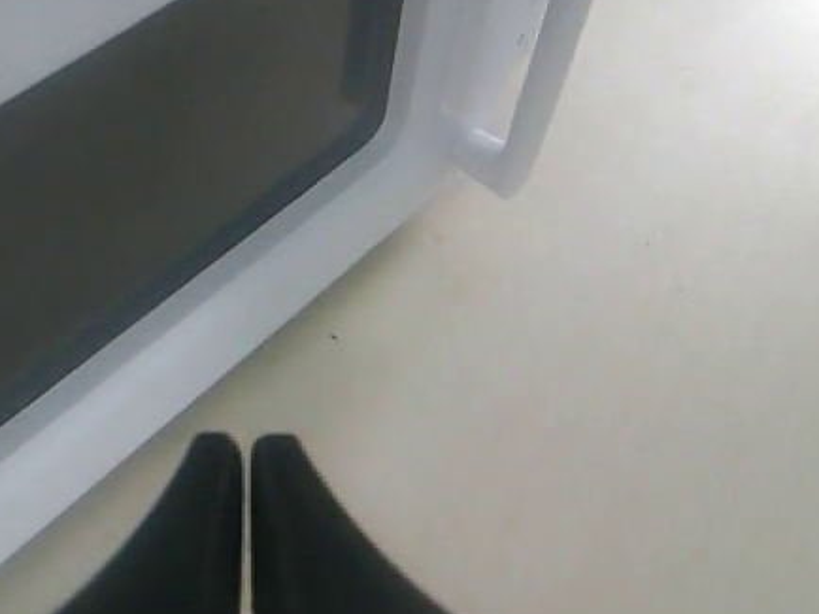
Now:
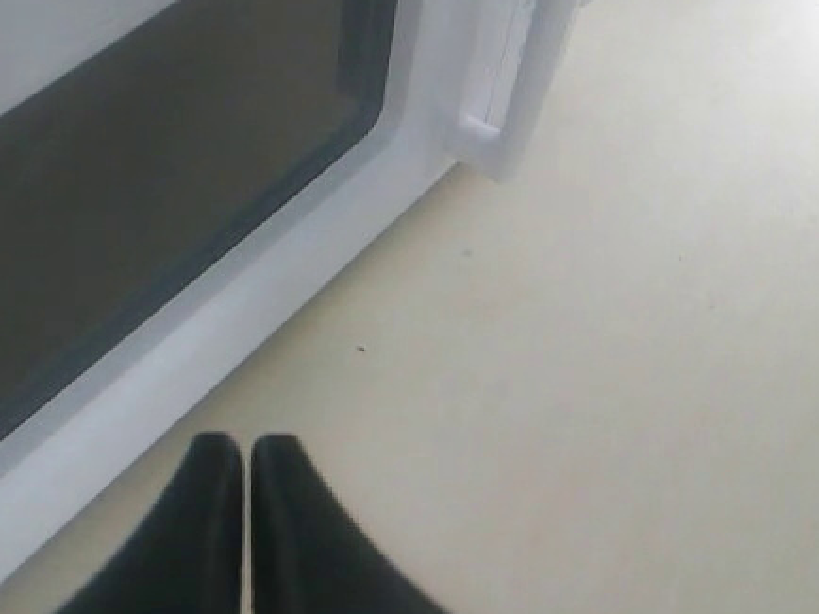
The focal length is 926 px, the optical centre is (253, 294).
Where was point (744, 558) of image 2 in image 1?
[715, 544]
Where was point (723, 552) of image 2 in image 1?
[695, 538]
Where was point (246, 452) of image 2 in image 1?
on the gripper
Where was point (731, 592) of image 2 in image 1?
[703, 578]
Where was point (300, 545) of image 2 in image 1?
on the gripper
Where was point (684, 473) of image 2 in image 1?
[656, 460]
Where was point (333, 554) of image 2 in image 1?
on the gripper
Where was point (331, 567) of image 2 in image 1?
on the gripper
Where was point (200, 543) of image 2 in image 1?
on the gripper
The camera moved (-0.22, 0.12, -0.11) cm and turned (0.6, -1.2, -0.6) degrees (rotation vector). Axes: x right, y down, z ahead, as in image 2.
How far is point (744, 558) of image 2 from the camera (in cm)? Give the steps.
In image 1: (715, 544)
Lens distortion: small
With the camera's turn undone = (715, 544) rotated by (-0.6, 1.2, 0.6) degrees = (738, 562)
Disparity in x = 738 − 744 = -6 px, too small to triangulate
Depth ≈ 35.6 cm
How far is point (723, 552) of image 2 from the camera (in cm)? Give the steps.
In image 1: (695, 538)
Lens distortion: small
With the camera's turn undone = (695, 538) rotated by (-0.6, 1.2, 0.6) degrees = (718, 556)
Disparity in x = 718 − 723 = -5 px, too small to triangulate
Depth ≈ 35.7 cm
